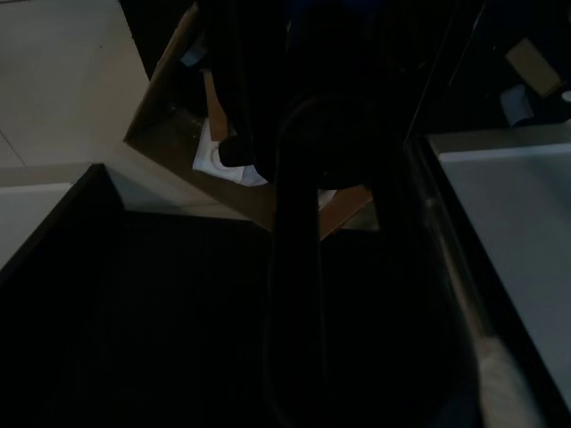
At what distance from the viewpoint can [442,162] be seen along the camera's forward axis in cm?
80.6

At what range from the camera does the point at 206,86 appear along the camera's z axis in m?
0.702

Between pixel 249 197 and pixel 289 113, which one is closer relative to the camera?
pixel 289 113

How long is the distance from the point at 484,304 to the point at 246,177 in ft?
1.664

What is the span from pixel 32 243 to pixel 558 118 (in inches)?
47.58

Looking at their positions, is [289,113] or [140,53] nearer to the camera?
[289,113]

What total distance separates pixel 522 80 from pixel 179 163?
30.40 inches

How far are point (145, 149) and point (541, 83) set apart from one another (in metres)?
0.863

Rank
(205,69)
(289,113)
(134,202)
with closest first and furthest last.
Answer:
(289,113), (205,69), (134,202)

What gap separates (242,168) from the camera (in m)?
0.758

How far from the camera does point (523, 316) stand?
1.725 feet

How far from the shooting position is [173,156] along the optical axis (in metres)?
0.727

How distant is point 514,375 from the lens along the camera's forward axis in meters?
0.492

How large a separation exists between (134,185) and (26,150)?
0.906 feet

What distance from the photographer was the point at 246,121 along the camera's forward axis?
0.078 metres

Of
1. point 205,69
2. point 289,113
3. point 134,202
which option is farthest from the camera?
point 134,202

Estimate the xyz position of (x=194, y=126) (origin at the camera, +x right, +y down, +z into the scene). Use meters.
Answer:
(-0.210, -0.218, 0.804)

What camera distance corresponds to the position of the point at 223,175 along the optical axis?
29.62 inches

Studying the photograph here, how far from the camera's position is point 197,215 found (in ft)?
3.295

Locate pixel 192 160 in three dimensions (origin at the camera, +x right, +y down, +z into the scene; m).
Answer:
(-0.201, -0.131, 0.755)

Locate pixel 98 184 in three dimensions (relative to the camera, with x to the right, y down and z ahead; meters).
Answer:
(-0.474, -0.094, 0.887)

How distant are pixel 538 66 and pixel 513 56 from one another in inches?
2.54
